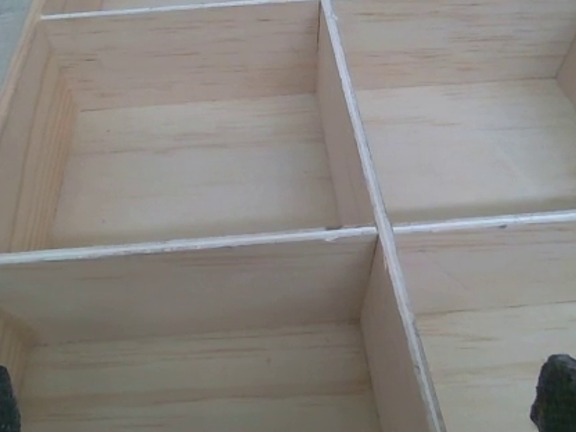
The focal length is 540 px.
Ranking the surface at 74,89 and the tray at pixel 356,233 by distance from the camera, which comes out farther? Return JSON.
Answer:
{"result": "surface at 74,89"}
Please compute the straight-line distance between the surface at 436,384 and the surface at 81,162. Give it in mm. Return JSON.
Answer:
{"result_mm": 155}
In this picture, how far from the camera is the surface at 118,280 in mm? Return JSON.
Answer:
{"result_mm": 143}
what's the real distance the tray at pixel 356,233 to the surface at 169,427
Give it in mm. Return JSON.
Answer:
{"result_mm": 78}
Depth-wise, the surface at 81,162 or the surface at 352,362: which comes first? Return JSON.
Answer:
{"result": "surface at 352,362"}
